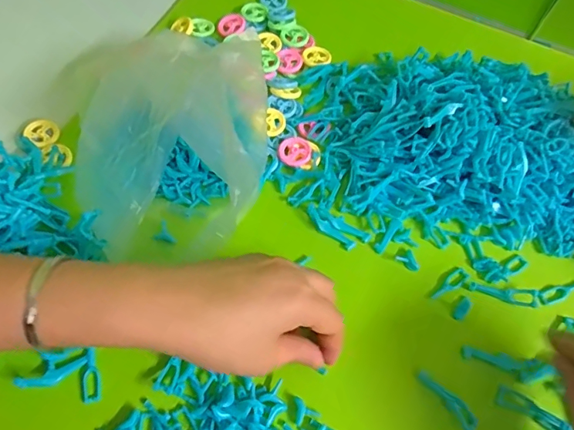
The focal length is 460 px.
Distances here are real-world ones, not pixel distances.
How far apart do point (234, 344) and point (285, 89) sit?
0.26 metres

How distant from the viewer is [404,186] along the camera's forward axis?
392 millimetres

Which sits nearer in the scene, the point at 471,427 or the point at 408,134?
the point at 471,427

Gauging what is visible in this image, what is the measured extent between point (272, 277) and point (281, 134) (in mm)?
181

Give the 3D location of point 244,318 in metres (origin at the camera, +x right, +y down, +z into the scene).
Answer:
(-0.025, 0.060, 0.268)

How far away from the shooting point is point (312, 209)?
0.39 meters

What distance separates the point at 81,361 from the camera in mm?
329

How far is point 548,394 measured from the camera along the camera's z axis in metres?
0.33

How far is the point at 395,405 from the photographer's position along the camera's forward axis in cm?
35.2

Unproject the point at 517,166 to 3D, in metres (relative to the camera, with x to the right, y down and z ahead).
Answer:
(0.187, -0.040, 0.375)

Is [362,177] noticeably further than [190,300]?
Yes

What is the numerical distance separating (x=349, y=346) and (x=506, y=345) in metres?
0.12

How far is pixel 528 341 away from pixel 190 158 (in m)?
0.30

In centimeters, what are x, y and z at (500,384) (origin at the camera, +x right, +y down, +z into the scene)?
(15.6, 12.4, 33.9)

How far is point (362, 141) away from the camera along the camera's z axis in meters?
0.41

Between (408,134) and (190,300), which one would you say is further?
(408,134)

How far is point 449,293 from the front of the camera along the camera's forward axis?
1.200 ft

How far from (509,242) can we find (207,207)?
0.831 feet

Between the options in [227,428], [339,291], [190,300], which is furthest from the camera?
[339,291]

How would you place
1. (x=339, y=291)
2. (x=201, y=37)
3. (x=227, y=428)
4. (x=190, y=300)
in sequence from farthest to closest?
1. (x=201, y=37)
2. (x=339, y=291)
3. (x=227, y=428)
4. (x=190, y=300)

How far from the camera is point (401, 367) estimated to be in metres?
0.36

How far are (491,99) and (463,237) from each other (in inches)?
4.81

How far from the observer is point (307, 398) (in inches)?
13.93
